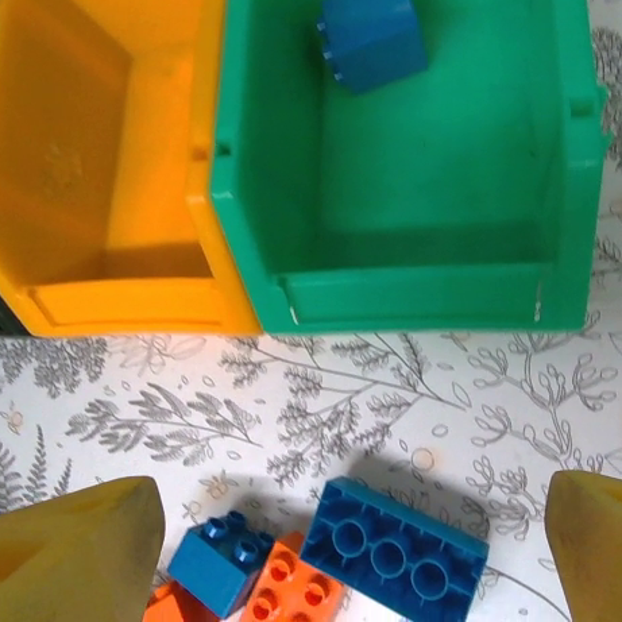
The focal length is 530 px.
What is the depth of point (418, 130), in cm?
24.1
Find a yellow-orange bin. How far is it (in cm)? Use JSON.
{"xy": [81, 211], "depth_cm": 26.5}
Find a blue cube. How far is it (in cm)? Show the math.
Location: (369, 22)
Opposite edges: (324, 48), (417, 20)
Apparent size = √((417 − 324)² + (48 − 20)²) = 97 px
Real size ≈ 4.1 cm
Depth = focal length × real size / apparent size = 530 × 4.1 / 97 = 22.4 cm
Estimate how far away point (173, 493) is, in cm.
24.6
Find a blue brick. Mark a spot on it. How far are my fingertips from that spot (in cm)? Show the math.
Where the fingertips would meet: pixel (354, 498), depth ≈ 9.3 cm
Blue brick: pixel (393, 553), depth ≈ 19.5 cm
Ahead = object depth − fingertip depth = 19.5 − 9.3 = 10.2 cm
Right of the fingertips ≈ 1.6 cm
Down from the fingertips ≈ 6.0 cm
Distance = √(ahead² + right² + down²) = √(10.2² + 1.6² + 6.0²) = 11.9 cm
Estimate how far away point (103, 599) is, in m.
0.073
